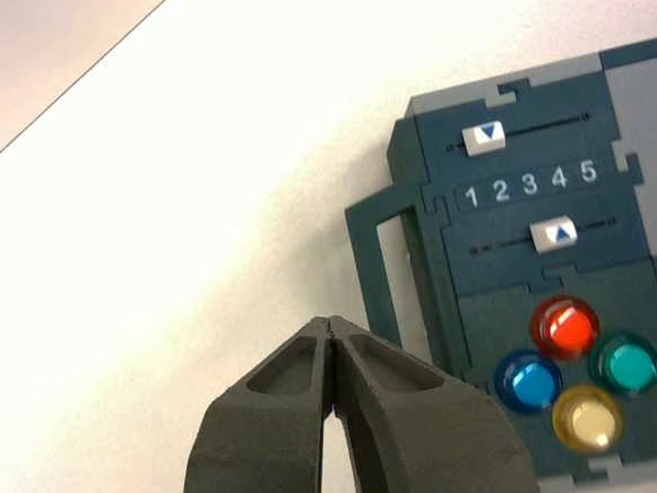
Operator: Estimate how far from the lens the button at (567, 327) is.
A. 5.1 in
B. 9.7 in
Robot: B.
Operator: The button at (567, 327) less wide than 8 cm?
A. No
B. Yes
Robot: B.
